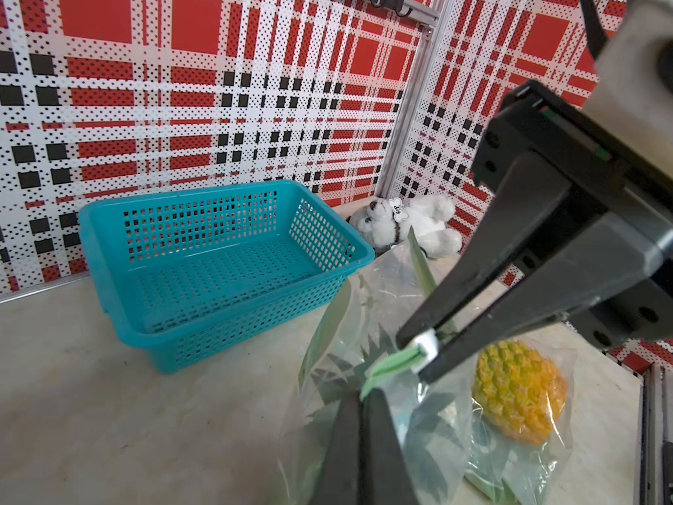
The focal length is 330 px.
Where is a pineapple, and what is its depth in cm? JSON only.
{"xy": [520, 385], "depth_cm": 41.8}
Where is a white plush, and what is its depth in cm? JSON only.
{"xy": [425, 214], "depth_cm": 71.4}
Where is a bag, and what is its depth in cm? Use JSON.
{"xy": [513, 469], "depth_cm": 39.4}
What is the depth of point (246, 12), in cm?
50.2
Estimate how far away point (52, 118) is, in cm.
40.3
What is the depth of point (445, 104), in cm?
86.0
